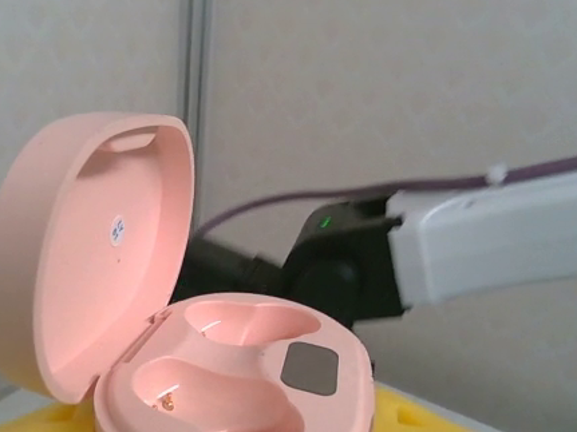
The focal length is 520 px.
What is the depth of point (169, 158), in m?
0.10
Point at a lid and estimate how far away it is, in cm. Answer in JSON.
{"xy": [85, 244], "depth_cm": 8.4}
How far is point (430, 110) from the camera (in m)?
0.66
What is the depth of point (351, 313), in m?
0.29
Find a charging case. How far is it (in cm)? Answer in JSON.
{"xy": [233, 400], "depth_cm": 7.8}
